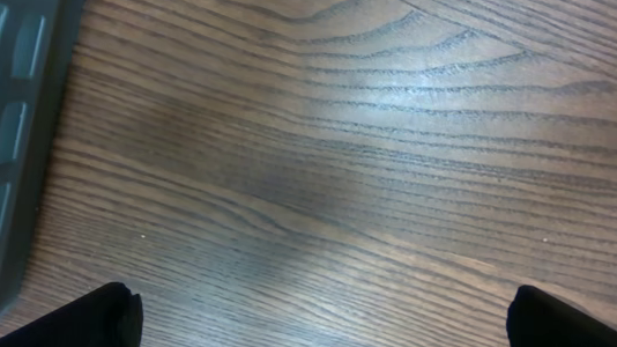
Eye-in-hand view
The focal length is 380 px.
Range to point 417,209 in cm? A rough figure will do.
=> ~22cm
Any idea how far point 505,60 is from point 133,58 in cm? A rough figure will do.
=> ~20cm
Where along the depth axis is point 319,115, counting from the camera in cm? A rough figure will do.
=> ~20cm
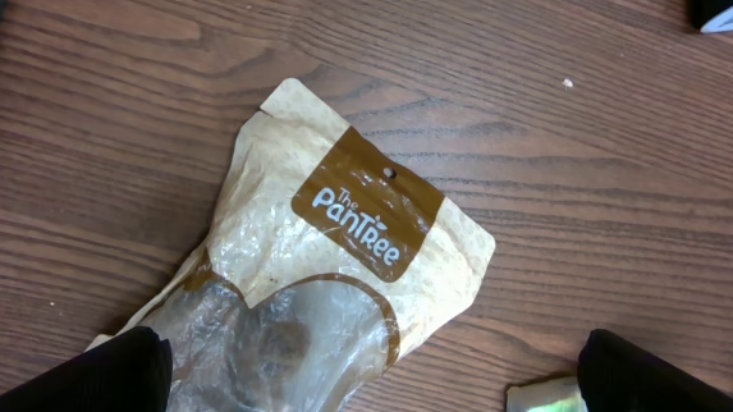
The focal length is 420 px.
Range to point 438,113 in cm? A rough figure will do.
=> ~24cm
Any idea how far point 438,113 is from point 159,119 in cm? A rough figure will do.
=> ~15cm
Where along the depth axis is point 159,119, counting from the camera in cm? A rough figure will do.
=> ~22cm
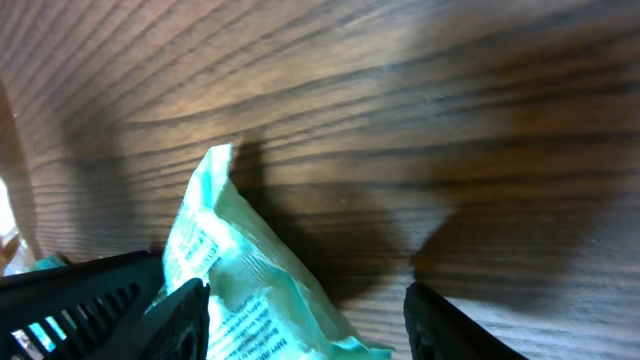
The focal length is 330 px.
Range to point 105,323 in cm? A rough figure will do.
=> ~14cm
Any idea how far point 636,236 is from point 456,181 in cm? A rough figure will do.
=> ~4cm
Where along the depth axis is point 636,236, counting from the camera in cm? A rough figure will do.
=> ~7cm
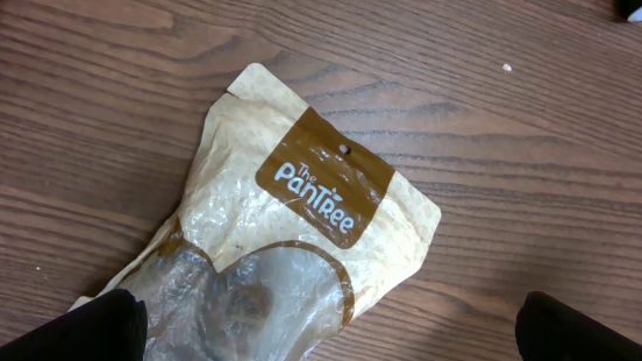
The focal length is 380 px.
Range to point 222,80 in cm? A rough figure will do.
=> ~23cm
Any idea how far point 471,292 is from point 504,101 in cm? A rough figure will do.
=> ~13cm
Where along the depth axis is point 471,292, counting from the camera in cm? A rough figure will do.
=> ~26cm
